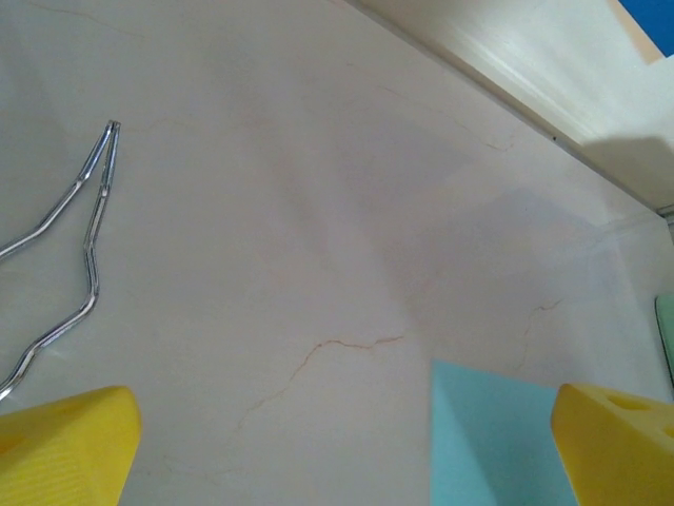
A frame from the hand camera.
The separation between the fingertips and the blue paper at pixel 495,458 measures 10.4 inches.
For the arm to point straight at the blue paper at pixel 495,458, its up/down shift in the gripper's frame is 7.6 inches down.
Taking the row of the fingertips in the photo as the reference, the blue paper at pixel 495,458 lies below it.
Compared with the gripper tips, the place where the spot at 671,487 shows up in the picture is lower.
